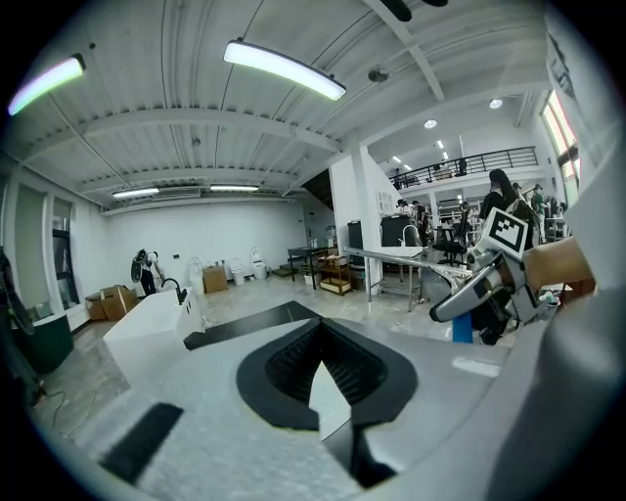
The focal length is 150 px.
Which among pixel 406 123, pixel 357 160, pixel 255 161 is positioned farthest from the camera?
pixel 255 161

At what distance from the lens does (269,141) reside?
2340mm

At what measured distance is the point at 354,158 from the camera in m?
2.399

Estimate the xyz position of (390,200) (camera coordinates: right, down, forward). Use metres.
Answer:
(2.485, -1.636, 4.609)

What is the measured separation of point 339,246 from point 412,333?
89.92 inches

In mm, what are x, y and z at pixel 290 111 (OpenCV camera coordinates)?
(-387, -1998, 1679)

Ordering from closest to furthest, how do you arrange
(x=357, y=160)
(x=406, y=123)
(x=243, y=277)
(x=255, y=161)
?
(x=406, y=123) < (x=357, y=160) < (x=255, y=161) < (x=243, y=277)

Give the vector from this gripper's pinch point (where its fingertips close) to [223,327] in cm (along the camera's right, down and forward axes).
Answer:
(-45.0, 31.9, 46.8)

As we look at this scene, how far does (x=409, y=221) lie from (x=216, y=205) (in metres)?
5.202

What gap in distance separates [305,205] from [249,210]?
7.446ft

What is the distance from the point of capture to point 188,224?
356.9 cm

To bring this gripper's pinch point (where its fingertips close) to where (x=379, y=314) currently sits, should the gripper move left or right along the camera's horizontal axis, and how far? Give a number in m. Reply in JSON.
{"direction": "right", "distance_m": 0.833}

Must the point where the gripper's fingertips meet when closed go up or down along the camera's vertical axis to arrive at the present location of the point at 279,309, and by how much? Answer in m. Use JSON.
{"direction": "down", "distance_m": 0.271}

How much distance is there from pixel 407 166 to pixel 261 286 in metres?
9.498

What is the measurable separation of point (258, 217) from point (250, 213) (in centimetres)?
30.4

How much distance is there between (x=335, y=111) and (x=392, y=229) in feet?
7.217

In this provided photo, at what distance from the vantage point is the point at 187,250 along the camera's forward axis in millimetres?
3541

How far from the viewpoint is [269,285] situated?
3.786m

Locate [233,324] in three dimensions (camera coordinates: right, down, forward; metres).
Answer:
(-0.402, 0.365, 0.606)

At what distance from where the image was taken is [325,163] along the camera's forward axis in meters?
3.080

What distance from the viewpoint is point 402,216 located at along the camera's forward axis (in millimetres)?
2390

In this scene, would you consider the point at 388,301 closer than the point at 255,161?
Yes

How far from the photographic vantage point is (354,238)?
3.145 m

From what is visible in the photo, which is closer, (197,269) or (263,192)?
(197,269)

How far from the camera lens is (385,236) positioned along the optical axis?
263.1 centimetres

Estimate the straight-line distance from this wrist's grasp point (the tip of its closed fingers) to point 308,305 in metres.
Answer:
2.487

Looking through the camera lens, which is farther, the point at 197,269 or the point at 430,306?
the point at 197,269
